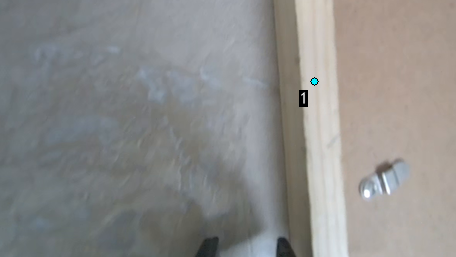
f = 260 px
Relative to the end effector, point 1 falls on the right.
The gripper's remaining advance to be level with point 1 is 1.1 inches.
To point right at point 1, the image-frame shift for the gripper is up.
